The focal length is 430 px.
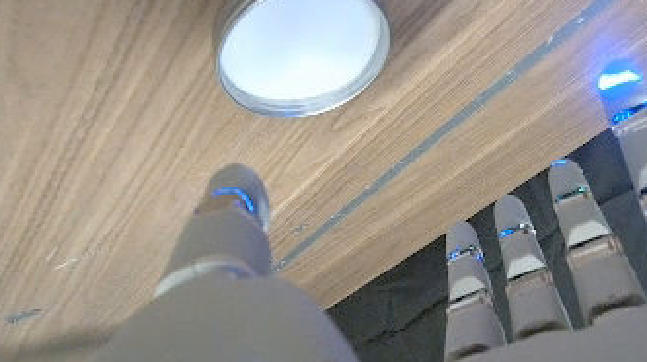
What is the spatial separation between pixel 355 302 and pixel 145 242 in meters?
0.594

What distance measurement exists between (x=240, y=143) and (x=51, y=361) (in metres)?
0.394

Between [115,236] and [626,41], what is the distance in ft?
1.328

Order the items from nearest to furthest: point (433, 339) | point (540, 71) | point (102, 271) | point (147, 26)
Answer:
point (147, 26)
point (540, 71)
point (102, 271)
point (433, 339)

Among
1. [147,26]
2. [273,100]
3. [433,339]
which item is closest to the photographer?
[147,26]

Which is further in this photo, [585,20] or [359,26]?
[585,20]

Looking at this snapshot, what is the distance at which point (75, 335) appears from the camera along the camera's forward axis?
49.1 cm

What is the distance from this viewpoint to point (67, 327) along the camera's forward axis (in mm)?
465

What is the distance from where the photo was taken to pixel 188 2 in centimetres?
19.6

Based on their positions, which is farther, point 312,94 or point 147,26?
point 312,94

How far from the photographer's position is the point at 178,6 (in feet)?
0.644

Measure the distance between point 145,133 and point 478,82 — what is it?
0.210 metres

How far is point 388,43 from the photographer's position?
22.5 cm

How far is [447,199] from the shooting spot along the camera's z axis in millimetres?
494

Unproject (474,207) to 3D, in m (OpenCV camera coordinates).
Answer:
(0.205, 0.032, 0.554)

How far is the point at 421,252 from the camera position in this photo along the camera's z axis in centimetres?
76.0

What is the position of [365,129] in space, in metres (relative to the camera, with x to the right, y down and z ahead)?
(0.032, -0.033, 0.312)

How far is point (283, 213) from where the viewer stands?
390 mm

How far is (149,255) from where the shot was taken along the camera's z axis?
38.4 centimetres

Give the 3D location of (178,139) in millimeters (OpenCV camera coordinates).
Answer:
(-75, -20, 267)

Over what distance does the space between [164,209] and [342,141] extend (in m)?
0.127

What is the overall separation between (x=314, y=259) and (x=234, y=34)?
1.181 ft

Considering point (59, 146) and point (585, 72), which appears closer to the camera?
point (59, 146)
